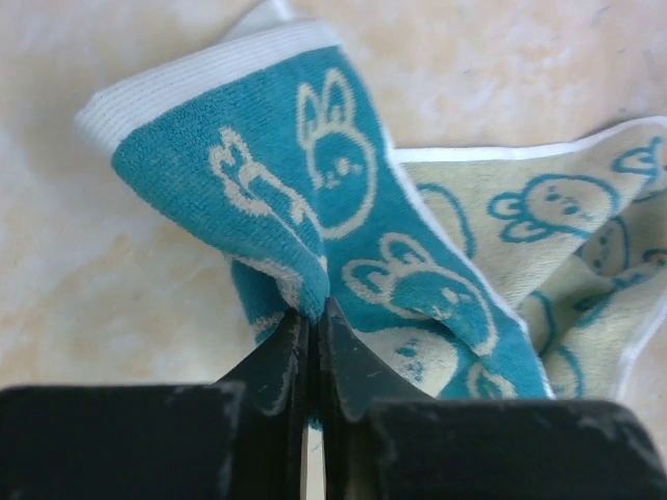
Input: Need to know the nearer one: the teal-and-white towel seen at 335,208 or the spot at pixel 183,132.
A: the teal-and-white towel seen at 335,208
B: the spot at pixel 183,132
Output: B
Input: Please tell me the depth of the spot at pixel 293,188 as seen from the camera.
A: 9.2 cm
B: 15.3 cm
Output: B
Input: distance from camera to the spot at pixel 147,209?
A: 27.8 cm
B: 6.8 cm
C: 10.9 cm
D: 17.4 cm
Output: D
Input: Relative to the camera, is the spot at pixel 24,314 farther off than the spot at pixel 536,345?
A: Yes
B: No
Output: B
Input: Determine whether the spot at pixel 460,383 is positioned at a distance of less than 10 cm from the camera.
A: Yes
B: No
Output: B
